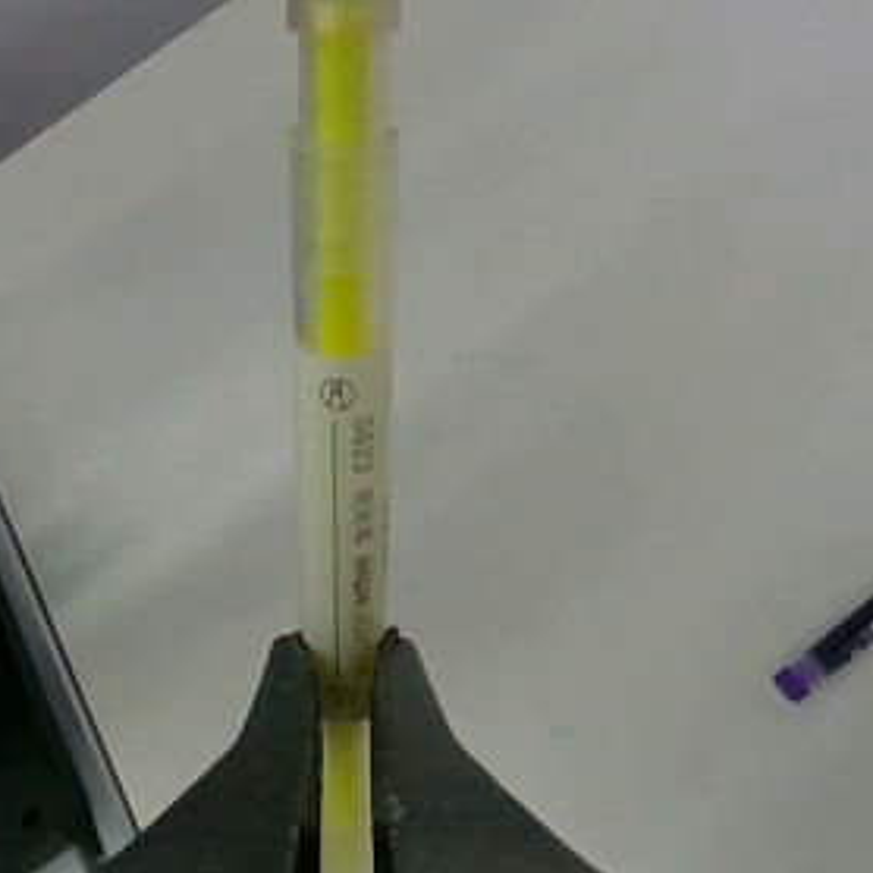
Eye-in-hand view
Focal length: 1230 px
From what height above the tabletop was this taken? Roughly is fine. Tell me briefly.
It's 0.33 meters up.
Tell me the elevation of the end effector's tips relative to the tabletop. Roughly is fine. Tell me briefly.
The tips are 0.20 meters up.
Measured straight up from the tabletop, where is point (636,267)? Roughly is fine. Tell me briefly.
Its height is 0.00 meters.
